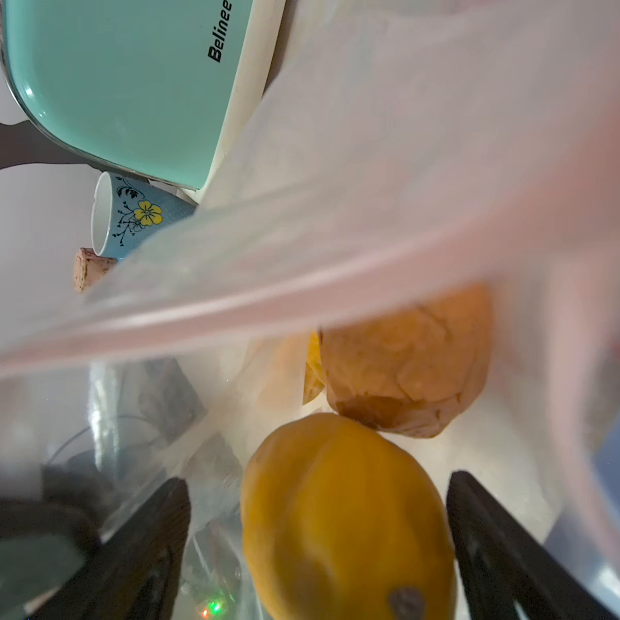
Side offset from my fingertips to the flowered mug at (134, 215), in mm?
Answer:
185 mm to the left
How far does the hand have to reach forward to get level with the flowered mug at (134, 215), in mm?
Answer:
280 mm
